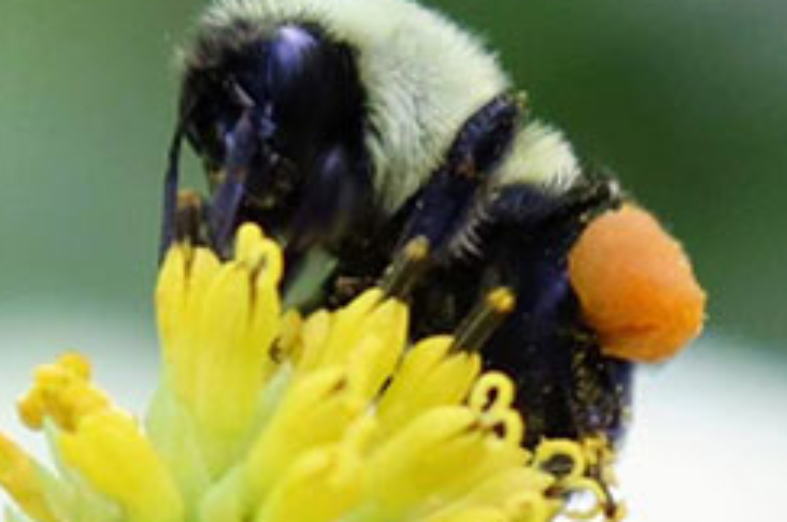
camera-to-bumblebee distance: 85 mm.
the bumblebee longest dimension: 12 mm.
range to the orange pollen basket: 83 mm.
the bumblebee grip opening: 6 mm.
